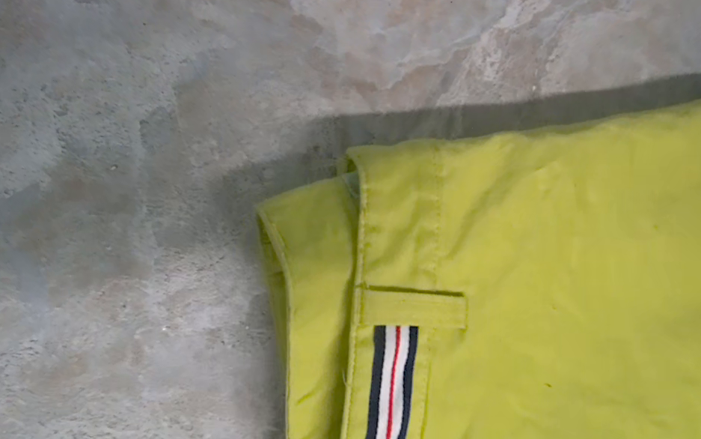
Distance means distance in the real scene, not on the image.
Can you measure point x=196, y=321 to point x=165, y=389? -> 30 mm
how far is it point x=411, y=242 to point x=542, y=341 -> 85 mm
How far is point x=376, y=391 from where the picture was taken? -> 221 mm
